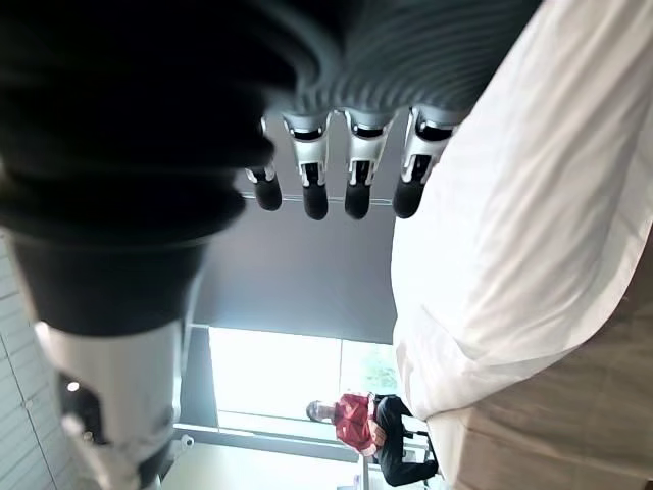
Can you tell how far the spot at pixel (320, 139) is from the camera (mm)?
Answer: The spot at pixel (320, 139) sits about 148mm away.
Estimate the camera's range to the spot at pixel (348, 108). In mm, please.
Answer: Maybe 99mm.
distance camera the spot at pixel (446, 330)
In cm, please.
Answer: Roughly 58cm.
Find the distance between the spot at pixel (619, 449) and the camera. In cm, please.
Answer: Its depth is about 52cm.
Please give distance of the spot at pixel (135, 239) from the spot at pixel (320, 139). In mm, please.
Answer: Around 105mm, point to point.
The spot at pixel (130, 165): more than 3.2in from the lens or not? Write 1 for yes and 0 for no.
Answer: 0
